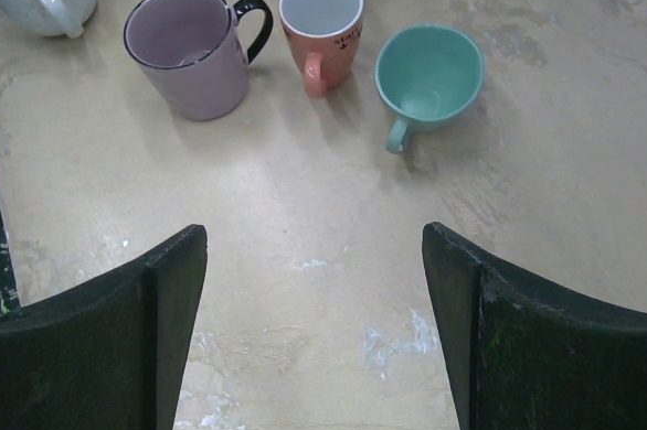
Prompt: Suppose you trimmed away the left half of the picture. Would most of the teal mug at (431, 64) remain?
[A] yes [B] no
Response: [A]

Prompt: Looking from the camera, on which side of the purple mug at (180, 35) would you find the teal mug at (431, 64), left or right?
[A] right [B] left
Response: [A]

